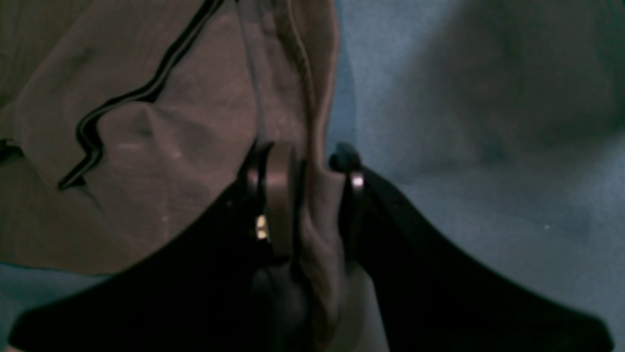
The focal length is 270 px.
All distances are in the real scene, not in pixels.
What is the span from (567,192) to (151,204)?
176 mm

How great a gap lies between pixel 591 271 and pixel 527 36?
0.082m

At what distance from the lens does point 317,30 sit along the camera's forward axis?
0.331 feet

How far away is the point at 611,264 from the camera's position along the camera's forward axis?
88 mm

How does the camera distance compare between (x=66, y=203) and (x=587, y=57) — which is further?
(x=66, y=203)

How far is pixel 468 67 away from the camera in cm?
9.5

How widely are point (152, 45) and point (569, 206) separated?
0.182 metres

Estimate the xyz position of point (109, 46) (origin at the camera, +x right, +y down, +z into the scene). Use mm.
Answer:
(-102, -65, 133)

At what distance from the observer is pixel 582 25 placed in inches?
3.28

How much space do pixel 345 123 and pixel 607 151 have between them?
0.278 feet

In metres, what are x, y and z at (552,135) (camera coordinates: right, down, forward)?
(0.081, -0.014, 0.089)

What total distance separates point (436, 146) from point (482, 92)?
2.4cm

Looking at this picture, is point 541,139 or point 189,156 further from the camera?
point 189,156

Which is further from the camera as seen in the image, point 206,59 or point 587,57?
point 206,59

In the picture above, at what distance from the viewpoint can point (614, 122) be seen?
83 millimetres

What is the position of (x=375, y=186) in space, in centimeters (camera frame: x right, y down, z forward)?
(2.0, 0.3, 8.4)

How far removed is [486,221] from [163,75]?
5.98 inches

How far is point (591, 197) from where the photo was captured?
8.7 centimetres

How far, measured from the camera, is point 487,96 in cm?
9.4

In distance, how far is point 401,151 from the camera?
10.4cm

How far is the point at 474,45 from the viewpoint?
93 mm
